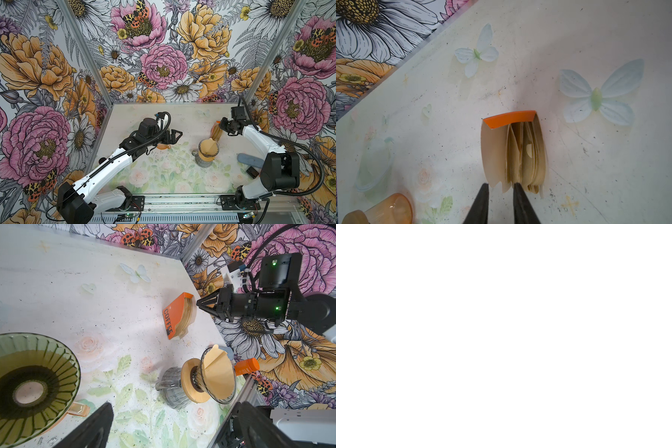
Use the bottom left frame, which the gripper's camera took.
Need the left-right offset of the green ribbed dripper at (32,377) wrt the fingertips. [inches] left by 7.5in
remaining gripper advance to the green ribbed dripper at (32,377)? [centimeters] 7.3cm
